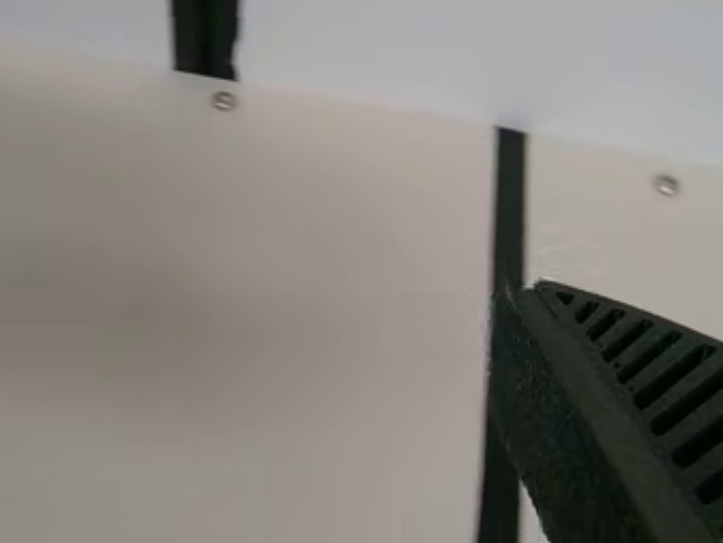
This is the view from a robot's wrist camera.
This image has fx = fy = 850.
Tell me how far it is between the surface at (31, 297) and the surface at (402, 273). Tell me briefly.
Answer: I'd say 18.6 cm.
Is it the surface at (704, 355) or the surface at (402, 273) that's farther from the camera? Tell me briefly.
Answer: That would be the surface at (402, 273).
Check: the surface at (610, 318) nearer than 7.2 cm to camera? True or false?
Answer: False.
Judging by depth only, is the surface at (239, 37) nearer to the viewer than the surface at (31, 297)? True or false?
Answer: False.
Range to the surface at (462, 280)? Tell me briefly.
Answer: That's 44.1 cm.
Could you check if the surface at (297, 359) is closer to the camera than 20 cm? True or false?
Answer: False.
